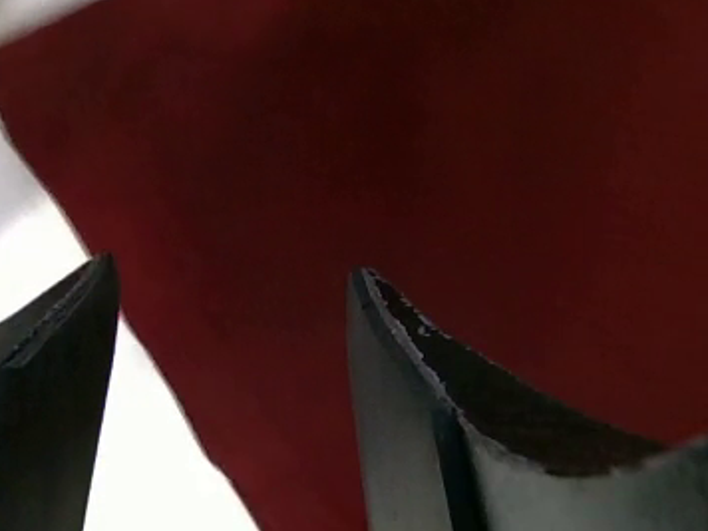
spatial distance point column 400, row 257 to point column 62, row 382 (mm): 100
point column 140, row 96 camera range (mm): 176
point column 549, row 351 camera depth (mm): 200
